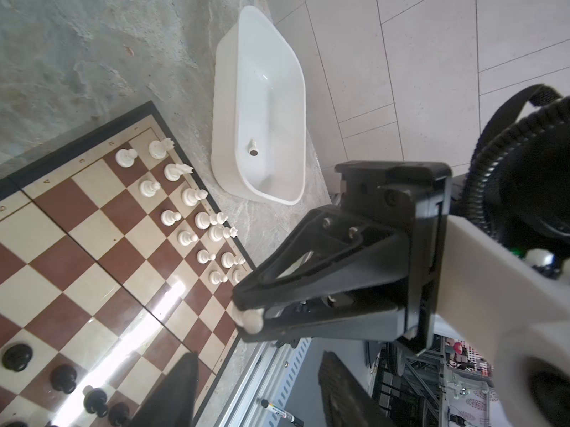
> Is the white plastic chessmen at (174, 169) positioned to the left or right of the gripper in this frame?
Going by the photo, left.
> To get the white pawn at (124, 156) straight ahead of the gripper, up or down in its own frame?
In the end effector's frame, the vertical direction toward the white pawn at (124, 156) is up.
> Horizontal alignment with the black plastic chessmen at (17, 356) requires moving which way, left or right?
left
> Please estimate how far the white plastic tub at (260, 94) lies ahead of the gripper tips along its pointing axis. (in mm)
Around 421 millimeters forward.
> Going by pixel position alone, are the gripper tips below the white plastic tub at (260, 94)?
Yep.
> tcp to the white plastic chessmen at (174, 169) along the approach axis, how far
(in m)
The white plastic chessmen at (174, 169): 0.197 meters.
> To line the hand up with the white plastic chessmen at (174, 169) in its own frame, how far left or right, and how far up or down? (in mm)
In the end effector's frame, pointing the fingers straight at the white plastic chessmen at (174, 169) calls for a shift of 88 millimeters left and 24 millimeters up.
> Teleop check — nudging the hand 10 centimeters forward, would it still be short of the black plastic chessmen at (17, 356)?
nope
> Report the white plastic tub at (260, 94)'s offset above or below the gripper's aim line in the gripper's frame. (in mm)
The TCP, moving up or down in the gripper frame to center on the white plastic tub at (260, 94), needs to go 96 millimeters up.
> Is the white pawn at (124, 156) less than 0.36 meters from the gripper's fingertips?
yep
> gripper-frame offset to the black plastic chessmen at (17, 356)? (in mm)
Move the gripper 172 millimeters left, 66 millimeters down and 55 millimeters forward.
